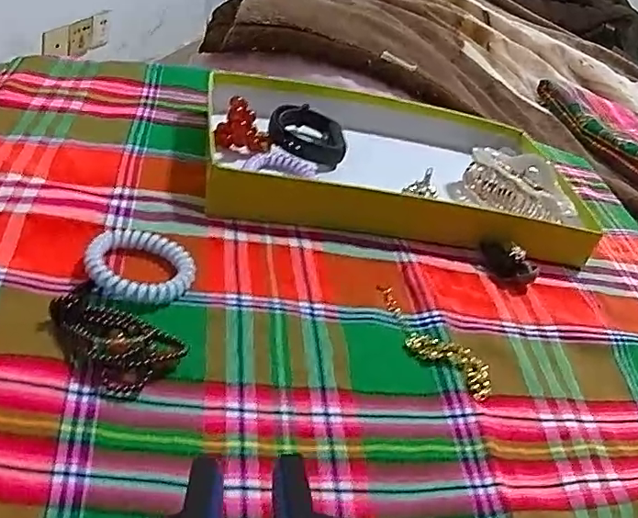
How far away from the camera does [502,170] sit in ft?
1.270

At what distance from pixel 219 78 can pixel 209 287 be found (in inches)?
8.17

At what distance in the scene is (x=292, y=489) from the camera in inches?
3.93

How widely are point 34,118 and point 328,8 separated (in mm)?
412

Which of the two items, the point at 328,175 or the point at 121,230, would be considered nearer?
the point at 121,230

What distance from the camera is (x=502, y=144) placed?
0.478 meters

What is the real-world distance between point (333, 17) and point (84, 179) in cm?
42.5

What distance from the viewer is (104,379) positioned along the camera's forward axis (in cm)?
20.9

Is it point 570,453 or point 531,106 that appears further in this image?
point 531,106

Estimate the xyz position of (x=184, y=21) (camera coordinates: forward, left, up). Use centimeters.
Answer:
(163.5, 39.6, 75.7)

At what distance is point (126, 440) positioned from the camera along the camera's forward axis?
0.636 feet

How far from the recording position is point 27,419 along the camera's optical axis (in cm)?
18.7

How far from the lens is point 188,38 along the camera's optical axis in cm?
169.9

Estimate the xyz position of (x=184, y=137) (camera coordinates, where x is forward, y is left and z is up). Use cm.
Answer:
(38.4, 9.3, 8.7)

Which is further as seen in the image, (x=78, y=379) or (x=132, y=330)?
(x=132, y=330)

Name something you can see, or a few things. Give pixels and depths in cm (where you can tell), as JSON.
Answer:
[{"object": "dark clip", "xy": [508, 258], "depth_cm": 34.0}, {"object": "dark bead bracelet", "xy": [116, 343]}, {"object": "white coil tie", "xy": [138, 265]}, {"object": "gold chain", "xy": [446, 355]}, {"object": "yellow-rimmed tray", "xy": [344, 196], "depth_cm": 31.6}, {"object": "plaid cloth", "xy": [252, 430], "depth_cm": 21.4}]

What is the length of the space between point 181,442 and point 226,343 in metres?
0.056

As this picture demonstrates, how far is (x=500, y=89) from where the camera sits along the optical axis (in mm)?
765
